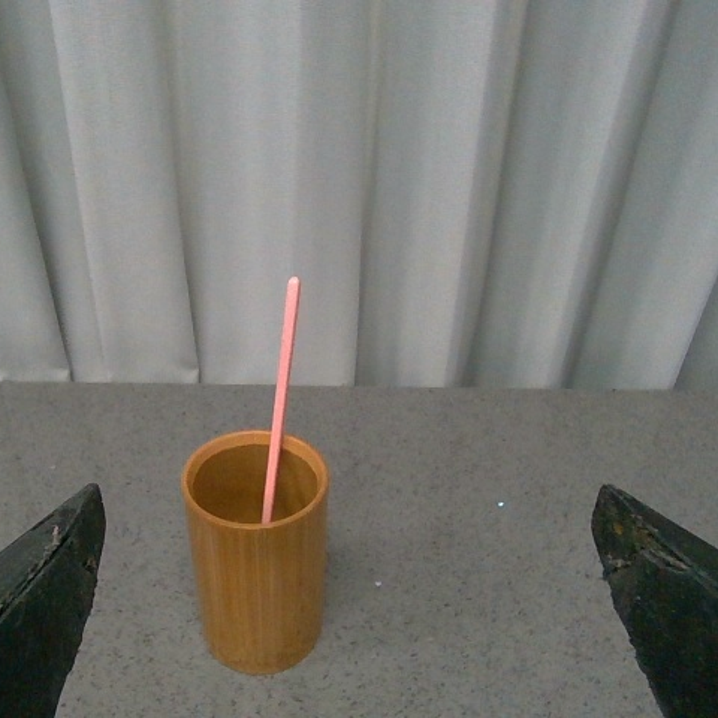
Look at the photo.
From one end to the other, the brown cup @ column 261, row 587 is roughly 14.9 cm.
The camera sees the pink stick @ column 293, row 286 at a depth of 35.8 cm.
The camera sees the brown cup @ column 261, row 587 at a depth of 32.7 cm.
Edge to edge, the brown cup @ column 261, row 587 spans 7.6 cm.
